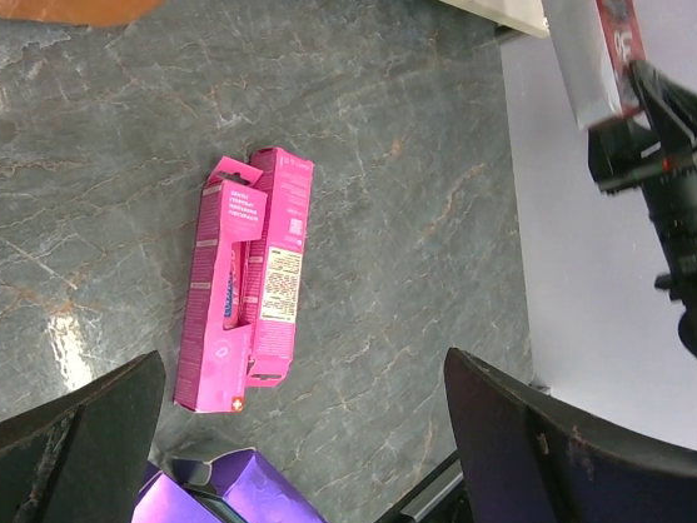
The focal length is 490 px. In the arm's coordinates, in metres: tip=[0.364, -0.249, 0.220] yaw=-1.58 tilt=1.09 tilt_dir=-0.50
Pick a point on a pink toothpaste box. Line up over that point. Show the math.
Pink toothpaste box: at (217, 334)
Where the gripper would land: (83, 339)
Gap right in the picture ≈ 0.077 m
Gap up in the picture ≈ 0.002 m
Picture right, in the arm's axes = (cos(yaw), sin(yaw)) = (cos(-1.58), sin(-1.58)) = (-0.009, -1.000)
Picture up, in the arm's axes = (-sin(yaw), cos(yaw)) = (1.000, -0.009)
Move = gap right × picture right + gap up × picture up = 0.077 × (-0.009, -1.000) + 0.002 × (1.000, -0.009) = (0.001, -0.077) m
Target = tip + move = (0.364, -0.249) + (0.001, -0.077) = (0.365, -0.326) m
Distance to move = √(0.001² + (-0.077)²) = 0.077 m
Lined up to begin with (within 0.02 m)? 0.077 ≥ 0.02, so no
